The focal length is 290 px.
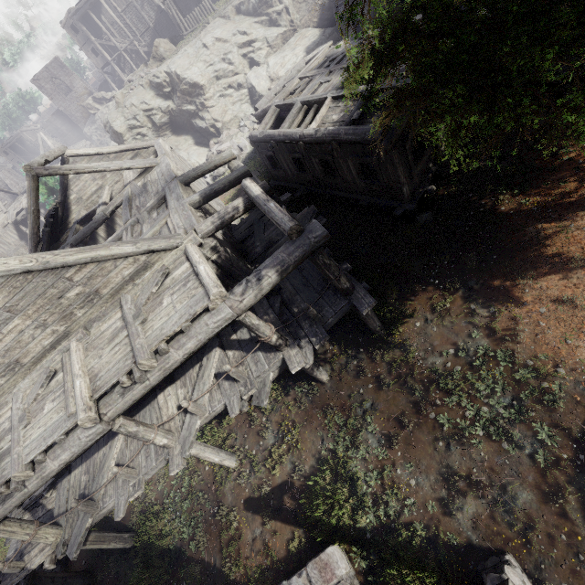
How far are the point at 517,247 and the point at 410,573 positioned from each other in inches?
351

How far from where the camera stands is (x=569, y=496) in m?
5.85

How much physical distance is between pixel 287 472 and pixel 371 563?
120 inches

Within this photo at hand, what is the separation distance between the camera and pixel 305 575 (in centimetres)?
703

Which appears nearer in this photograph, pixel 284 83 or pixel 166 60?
pixel 284 83

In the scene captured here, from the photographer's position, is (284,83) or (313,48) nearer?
(284,83)

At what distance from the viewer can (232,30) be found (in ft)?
74.5

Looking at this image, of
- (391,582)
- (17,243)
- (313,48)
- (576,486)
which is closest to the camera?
(576,486)

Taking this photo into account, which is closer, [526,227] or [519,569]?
[519,569]

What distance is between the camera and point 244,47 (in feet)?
75.5

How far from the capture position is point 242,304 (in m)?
6.95

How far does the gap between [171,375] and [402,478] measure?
302 inches

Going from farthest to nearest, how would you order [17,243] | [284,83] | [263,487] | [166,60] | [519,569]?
[17,243] → [166,60] → [284,83] → [263,487] → [519,569]

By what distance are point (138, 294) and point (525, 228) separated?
11566mm

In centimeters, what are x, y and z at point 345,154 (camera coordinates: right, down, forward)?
(202, -532, 1123)

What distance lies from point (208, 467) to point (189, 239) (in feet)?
27.2

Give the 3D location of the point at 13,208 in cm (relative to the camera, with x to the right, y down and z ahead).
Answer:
(-3255, -975, 3409)

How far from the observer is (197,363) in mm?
9727

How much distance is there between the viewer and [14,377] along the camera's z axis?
8.20 m

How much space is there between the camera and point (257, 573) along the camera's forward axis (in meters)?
8.12

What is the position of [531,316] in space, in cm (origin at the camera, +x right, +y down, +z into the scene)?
(638, 65, 780)

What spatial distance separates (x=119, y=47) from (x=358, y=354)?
54153 millimetres

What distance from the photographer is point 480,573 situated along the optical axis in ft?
19.4
